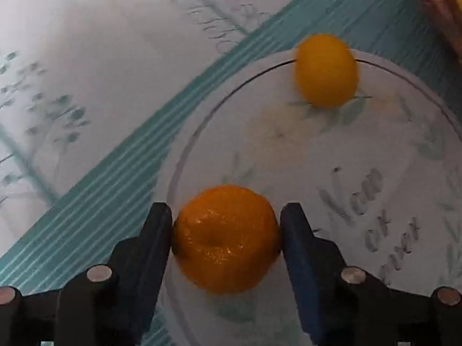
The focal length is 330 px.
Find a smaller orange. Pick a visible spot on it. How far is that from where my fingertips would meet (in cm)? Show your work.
Where the fingertips would meet: pixel (220, 215), depth ≈ 13.1 cm
Smaller orange: pixel (326, 70), depth ≈ 14.0 cm
Forward = object depth - fingertip depth = 14.0 - 13.1 = 0.9 cm
Right of the fingertips ≈ 4.7 cm
Down from the fingertips ≈ -6.1 cm
Total distance = √(forward² + right² + down²) = √(0.9² + 4.7² + (-6.1)²) = 7.8 cm
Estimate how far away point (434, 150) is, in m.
0.16
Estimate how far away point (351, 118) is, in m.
0.16
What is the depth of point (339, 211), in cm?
14.6
